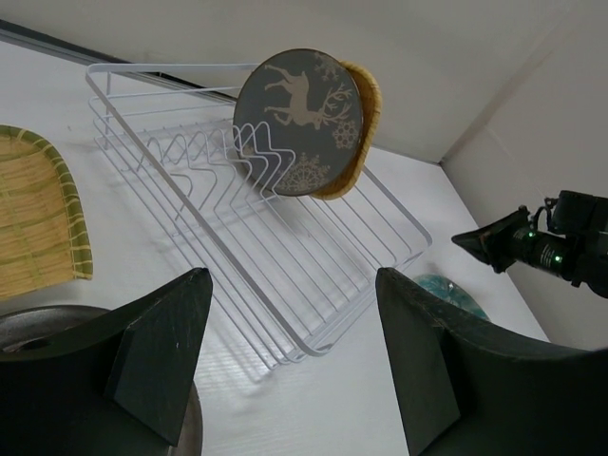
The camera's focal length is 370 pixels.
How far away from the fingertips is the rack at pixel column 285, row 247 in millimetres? 398 millimetres
